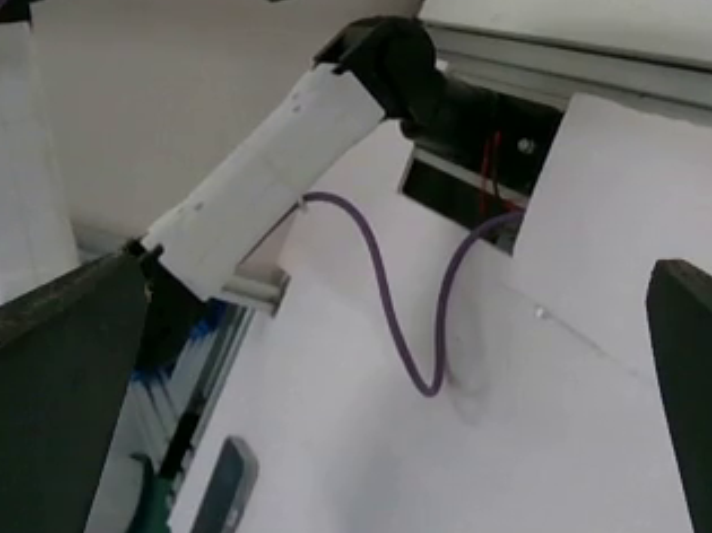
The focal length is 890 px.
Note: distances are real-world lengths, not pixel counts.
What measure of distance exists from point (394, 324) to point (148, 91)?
0.37 meters

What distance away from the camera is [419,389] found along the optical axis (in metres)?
0.70

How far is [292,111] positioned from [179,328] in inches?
6.80

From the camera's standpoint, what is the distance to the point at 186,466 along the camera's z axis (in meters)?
1.13

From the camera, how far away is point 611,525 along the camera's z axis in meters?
0.51

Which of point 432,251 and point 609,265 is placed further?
point 432,251

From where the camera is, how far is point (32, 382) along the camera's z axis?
11.5cm

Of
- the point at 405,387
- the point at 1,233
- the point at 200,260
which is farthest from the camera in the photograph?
the point at 405,387

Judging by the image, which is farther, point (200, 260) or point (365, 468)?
point (365, 468)

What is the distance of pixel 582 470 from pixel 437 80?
305 millimetres

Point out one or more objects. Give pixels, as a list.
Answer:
- purple cable (439, 330)

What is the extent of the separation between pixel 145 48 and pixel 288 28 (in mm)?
151

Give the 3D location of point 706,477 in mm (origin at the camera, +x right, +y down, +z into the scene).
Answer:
(47, 28, 119)

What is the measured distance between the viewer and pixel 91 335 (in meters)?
0.13

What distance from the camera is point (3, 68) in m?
0.54

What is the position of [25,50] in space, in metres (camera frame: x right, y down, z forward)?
(-0.203, -0.133, 0.550)

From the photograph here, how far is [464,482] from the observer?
0.64 metres

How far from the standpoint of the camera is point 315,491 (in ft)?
2.70
